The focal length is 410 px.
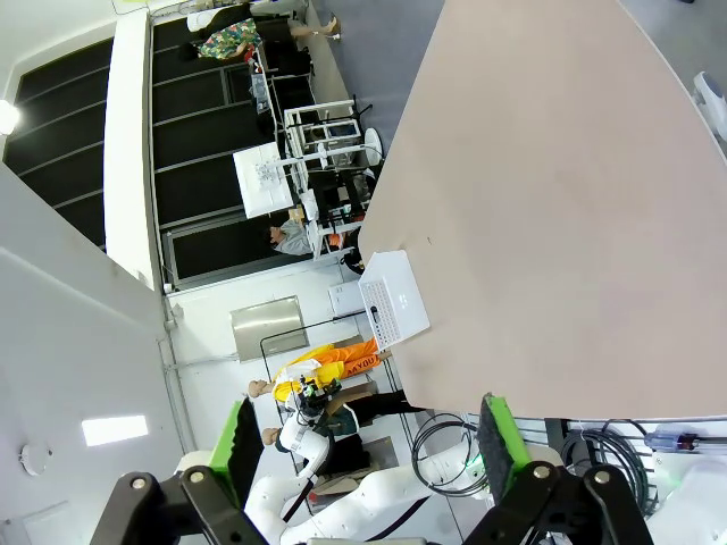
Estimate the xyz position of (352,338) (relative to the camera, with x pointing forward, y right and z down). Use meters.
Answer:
(4.382, -0.125, 0.571)

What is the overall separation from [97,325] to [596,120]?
3396 mm

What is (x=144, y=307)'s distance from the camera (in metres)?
3.745

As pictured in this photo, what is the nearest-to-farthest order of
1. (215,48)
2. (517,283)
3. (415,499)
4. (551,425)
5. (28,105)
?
1. (517,283)
2. (551,425)
3. (415,499)
4. (215,48)
5. (28,105)

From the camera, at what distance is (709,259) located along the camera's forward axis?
0.249 meters

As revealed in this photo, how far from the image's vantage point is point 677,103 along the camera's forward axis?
0.237 metres

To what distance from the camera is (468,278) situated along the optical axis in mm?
689

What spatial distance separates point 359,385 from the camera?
394.9 centimetres

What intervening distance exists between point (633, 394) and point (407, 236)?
642mm

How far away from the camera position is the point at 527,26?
1.211ft

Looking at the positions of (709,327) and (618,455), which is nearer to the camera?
(709,327)

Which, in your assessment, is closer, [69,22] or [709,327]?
[709,327]

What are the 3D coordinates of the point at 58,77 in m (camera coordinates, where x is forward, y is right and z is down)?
(3.835, -4.023, -2.732)

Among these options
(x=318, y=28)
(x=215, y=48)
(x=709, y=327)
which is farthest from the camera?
(x=318, y=28)

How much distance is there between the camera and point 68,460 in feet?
6.098

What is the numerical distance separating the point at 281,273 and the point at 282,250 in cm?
36.7

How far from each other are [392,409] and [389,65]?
283.0cm

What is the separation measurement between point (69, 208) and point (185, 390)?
2.422 metres

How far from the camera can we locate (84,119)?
3.869 meters

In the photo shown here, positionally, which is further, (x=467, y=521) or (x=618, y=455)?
(x=467, y=521)

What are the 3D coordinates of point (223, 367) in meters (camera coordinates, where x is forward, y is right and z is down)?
(4.133, -1.491, 0.865)

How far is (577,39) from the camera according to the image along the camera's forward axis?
31.2 cm

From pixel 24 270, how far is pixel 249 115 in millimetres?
3477
